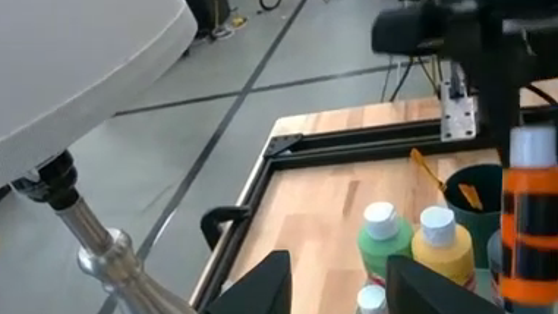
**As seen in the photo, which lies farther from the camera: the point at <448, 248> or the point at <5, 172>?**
The point at <448, 248>

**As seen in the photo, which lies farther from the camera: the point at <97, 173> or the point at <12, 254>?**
The point at <97, 173>

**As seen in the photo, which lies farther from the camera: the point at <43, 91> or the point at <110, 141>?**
The point at <110, 141>

